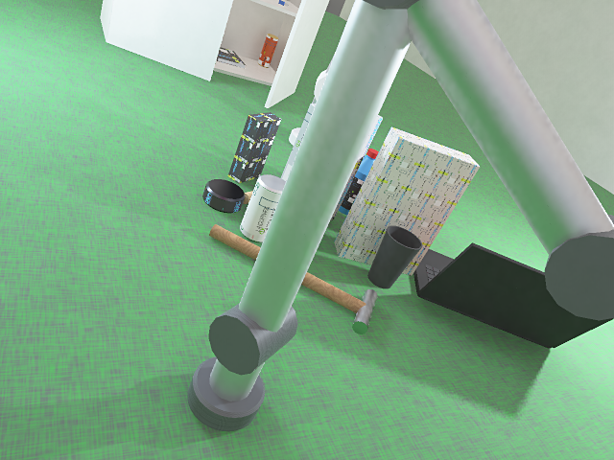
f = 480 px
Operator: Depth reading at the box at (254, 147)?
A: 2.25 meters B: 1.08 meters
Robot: B: 1.08 meters
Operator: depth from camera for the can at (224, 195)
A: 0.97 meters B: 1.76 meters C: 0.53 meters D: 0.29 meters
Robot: A: 0.97 meters
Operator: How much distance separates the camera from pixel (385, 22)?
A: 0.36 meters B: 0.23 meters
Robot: A: 0.36 meters
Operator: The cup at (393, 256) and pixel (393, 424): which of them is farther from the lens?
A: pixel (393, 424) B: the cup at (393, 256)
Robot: B: the cup at (393, 256)
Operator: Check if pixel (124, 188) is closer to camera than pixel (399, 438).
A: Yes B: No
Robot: B: No
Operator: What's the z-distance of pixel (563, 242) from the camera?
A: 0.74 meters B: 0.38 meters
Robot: B: 0.38 meters
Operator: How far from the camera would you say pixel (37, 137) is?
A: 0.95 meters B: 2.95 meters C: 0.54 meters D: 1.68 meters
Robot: A: 0.95 meters
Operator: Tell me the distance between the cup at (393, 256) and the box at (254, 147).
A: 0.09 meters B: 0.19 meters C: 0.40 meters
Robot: C: 0.40 meters
